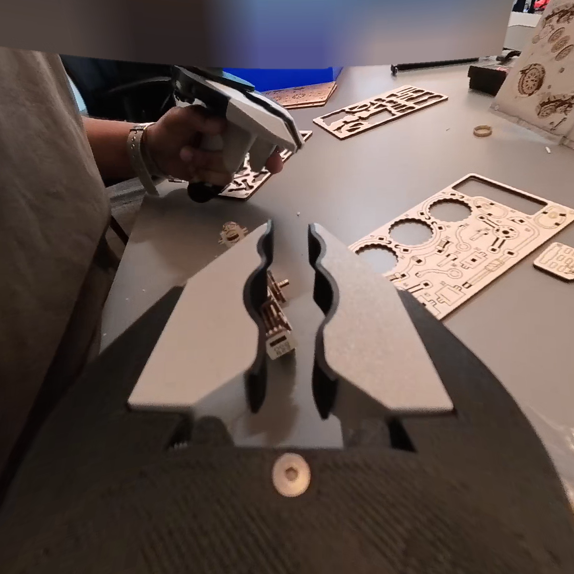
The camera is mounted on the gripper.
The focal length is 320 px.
The distance from the camera to pixel (373, 200) is 29.4 cm.
The camera sees pixel (89, 100) at a depth of 108.9 cm.
Pixel (208, 275) and pixel (64, 120) are 23.3 cm apart.
Comparing how far pixel (64, 120) and pixel (195, 396) are from the camera, the farther is pixel (64, 120).
Judging by eye, pixel (14, 312) is 18.4 cm from the camera.
The image puts pixel (352, 416) at a depth of 7.4 cm.
The camera's distance to pixel (208, 275) comes out to 10.0 cm.
From pixel (14, 312) to pixel (373, 200) it is 27.6 cm.
